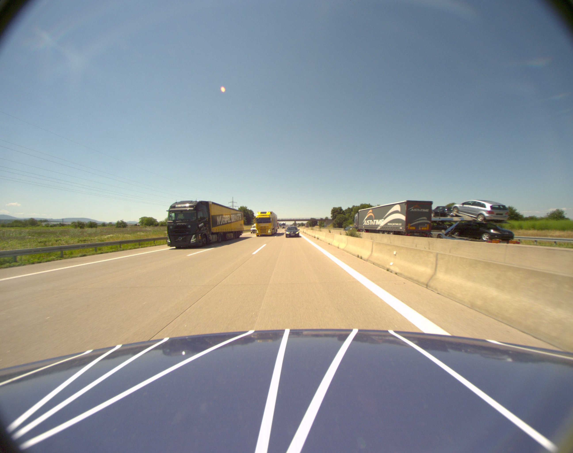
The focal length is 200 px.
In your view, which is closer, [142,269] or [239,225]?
[142,269]

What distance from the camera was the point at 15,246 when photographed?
16.3 meters

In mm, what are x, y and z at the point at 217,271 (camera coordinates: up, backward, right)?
(-1623, -7680, -2681)

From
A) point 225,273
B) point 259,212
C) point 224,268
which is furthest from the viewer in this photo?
point 259,212

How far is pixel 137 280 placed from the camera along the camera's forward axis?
6.59m

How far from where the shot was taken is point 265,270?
24.6 feet

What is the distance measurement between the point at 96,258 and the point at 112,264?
373cm

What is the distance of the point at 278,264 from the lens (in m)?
8.56

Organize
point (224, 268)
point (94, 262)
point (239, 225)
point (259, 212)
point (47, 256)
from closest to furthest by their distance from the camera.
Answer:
point (224, 268)
point (94, 262)
point (47, 256)
point (239, 225)
point (259, 212)

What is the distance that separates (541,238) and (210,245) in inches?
993

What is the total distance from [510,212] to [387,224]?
10069mm

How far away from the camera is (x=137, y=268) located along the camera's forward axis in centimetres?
862

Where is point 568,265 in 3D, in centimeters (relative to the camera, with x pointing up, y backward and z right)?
(-73, -398, 557)

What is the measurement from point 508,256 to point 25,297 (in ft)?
40.9

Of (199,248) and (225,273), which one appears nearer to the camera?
(225,273)

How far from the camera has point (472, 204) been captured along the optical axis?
59.0 feet

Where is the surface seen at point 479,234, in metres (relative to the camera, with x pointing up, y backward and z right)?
(-0.49, -17.49, 16.66)

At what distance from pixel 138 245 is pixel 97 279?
12526mm

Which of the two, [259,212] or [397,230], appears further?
[259,212]

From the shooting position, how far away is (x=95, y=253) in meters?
13.7

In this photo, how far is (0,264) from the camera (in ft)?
35.9

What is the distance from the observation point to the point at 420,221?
1787 centimetres

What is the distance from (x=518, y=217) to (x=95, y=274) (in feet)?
82.4
